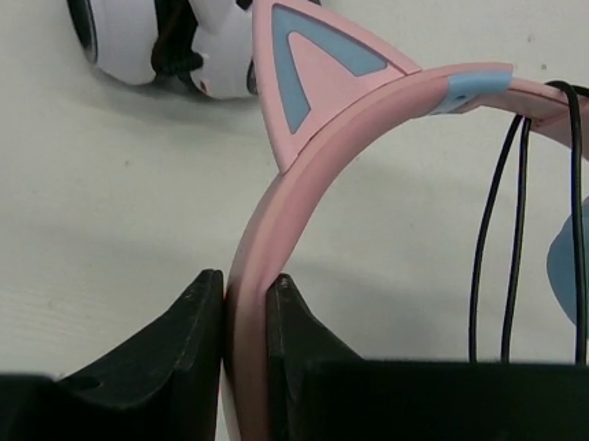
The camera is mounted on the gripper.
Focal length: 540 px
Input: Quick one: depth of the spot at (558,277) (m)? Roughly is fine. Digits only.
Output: 0.20
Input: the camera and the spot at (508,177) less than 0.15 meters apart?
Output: no
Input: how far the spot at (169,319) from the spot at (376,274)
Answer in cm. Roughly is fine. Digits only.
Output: 23
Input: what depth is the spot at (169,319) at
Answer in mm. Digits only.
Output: 104
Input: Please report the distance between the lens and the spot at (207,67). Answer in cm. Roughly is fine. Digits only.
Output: 29
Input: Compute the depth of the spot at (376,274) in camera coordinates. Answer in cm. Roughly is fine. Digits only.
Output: 33
